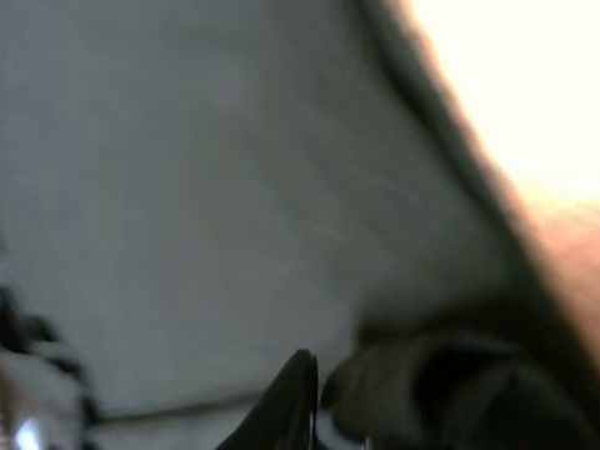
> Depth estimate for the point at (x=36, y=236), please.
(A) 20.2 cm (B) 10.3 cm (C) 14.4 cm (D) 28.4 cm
D
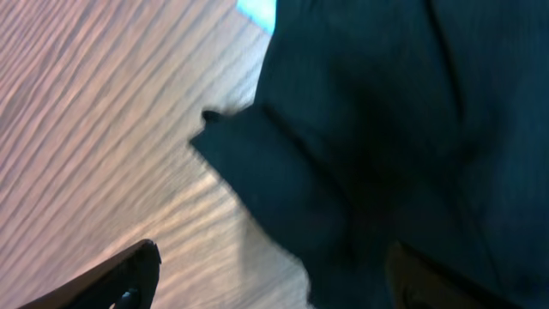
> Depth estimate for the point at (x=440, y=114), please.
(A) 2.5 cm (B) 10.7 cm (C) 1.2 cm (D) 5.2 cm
B
